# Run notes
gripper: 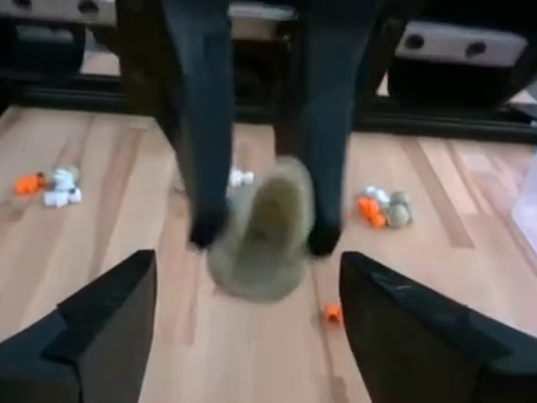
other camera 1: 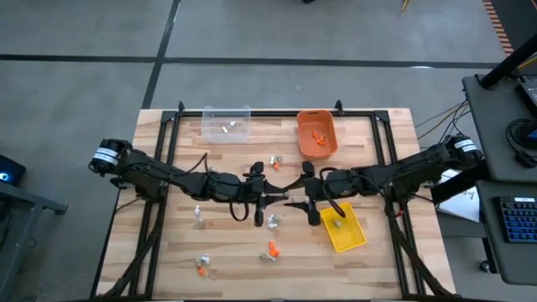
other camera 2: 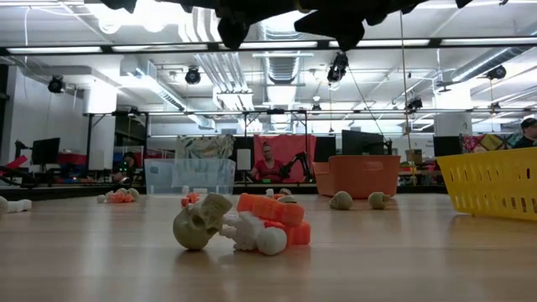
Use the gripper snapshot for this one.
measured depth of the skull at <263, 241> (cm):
8
